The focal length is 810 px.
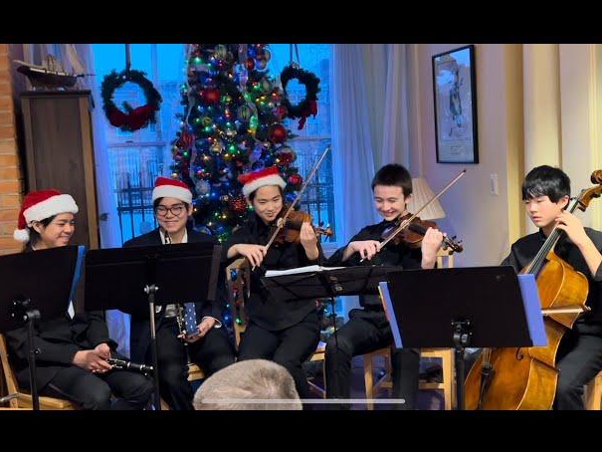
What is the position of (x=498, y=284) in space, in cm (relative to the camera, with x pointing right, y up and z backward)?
(50, -15, -206)

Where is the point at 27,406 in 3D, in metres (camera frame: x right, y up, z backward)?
(-0.92, -0.61, -2.73)

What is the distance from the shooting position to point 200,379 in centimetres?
311

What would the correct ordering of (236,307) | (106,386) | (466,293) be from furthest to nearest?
1. (236,307)
2. (106,386)
3. (466,293)

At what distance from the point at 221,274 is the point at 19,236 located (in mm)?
756

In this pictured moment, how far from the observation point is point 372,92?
4.96m

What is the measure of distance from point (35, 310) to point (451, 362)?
147 centimetres

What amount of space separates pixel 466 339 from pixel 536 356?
0.39 metres

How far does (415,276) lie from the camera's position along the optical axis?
2109 mm

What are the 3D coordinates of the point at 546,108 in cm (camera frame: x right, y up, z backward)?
(101, 48, -330)

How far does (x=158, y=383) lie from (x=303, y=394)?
56 centimetres

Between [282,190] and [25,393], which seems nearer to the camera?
[25,393]

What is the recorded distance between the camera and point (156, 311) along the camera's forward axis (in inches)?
120

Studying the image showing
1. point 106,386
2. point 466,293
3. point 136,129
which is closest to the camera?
point 466,293

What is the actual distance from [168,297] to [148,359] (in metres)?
0.43

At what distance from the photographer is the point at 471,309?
6.88 ft

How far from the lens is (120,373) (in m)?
2.82

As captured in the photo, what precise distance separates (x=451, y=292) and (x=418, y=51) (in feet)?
9.44

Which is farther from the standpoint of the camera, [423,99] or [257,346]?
[423,99]

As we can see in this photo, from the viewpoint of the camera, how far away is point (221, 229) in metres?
4.19

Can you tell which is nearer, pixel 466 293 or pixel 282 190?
pixel 466 293

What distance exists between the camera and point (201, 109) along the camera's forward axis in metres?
4.18

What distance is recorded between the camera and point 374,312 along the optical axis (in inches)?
121
